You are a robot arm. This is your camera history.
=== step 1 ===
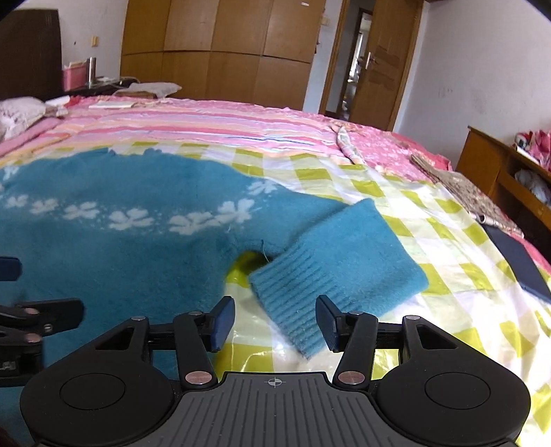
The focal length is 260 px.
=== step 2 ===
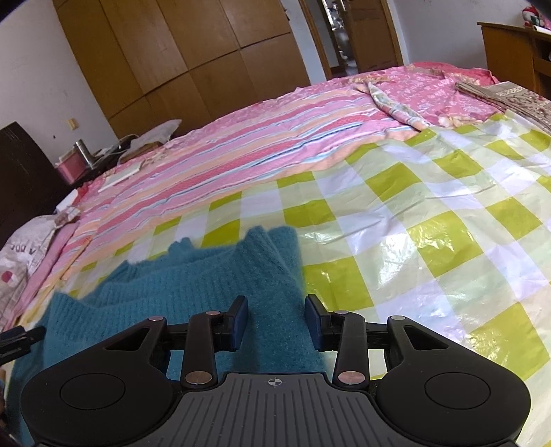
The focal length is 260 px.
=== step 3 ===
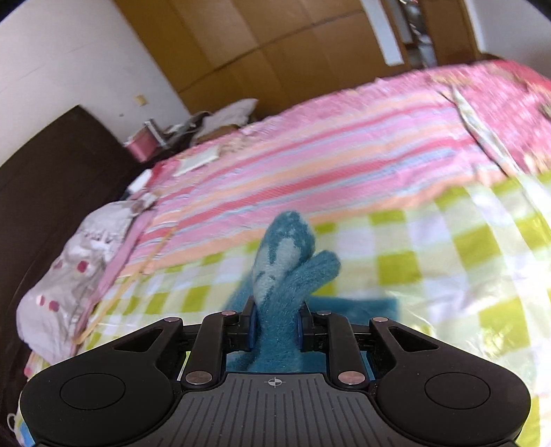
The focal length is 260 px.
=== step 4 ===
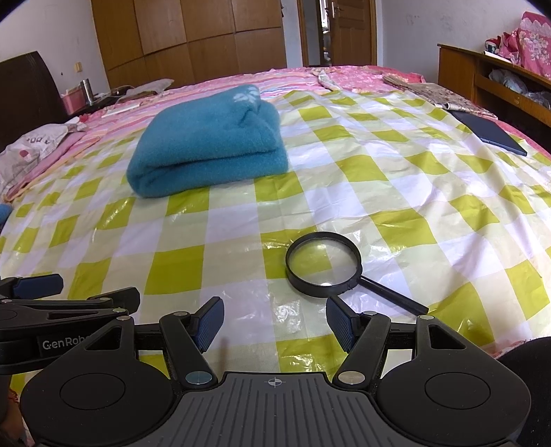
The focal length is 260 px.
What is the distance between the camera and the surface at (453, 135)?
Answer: I'd estimate 40.4 centimetres.
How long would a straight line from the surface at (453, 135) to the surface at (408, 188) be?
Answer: Around 26.5 centimetres, point to point.
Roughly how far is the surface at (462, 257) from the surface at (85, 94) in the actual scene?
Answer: The distance is about 193.7 centimetres.
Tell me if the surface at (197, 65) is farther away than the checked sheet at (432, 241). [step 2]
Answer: yes
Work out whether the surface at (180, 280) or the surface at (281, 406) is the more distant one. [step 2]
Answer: I think the surface at (180, 280).
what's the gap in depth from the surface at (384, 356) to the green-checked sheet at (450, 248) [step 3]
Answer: It's 20.4 centimetres deeper.
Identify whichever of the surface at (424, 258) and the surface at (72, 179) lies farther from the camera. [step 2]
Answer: Looks like the surface at (72, 179).
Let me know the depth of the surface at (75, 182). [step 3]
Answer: That's 94.1 centimetres.
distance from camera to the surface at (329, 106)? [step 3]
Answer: About 82.1 centimetres.
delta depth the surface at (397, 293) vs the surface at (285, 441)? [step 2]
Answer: Estimated 14.6 centimetres.
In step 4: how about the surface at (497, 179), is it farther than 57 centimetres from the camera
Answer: no
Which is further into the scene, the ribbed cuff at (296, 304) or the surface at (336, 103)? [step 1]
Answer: The surface at (336, 103) is farther.
